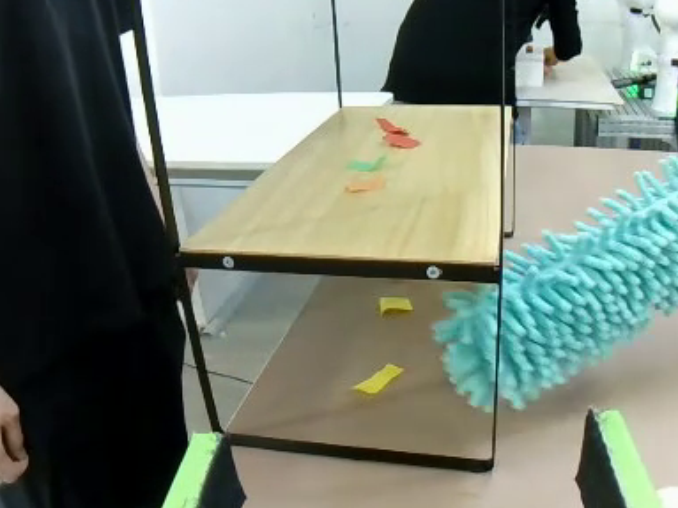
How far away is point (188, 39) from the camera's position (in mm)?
2116

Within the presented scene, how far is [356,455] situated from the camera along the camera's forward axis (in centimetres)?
43.7

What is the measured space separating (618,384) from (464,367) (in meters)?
0.166

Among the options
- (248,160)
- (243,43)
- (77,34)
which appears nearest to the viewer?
(77,34)

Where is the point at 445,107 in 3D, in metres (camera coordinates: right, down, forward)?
(0.115, -0.161, 0.679)

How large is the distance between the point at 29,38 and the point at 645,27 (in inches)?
100.87

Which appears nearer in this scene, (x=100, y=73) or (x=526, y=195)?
(x=100, y=73)

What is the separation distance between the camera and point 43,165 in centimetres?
53.8

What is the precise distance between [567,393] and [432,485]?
0.479ft

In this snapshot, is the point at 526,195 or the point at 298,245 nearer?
the point at 298,245

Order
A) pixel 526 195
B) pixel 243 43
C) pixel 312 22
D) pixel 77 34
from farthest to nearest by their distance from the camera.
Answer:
pixel 312 22
pixel 243 43
pixel 526 195
pixel 77 34

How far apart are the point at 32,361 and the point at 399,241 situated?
0.387 metres

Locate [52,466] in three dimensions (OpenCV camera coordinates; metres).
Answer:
(-0.301, 0.219, 0.596)

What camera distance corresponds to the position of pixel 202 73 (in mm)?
2236

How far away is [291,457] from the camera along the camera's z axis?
17.49 inches

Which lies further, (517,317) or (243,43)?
(243,43)

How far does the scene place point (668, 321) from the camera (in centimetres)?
55.2

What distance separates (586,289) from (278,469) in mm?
245

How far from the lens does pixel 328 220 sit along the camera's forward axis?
419 millimetres

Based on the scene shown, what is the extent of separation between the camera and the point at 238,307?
219.5cm

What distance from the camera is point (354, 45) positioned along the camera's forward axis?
3.543 meters

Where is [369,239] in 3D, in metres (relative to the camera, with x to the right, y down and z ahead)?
(0.018, -0.009, 0.387)

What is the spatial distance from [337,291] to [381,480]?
10.96 inches
